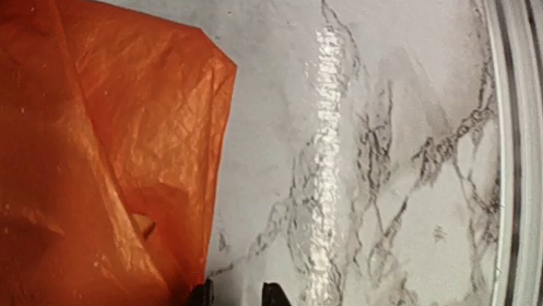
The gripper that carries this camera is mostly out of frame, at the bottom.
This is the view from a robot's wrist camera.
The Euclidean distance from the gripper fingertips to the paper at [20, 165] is 2.8 in.
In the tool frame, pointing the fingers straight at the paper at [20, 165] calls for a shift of 2.4 in left and 1.4 in up.
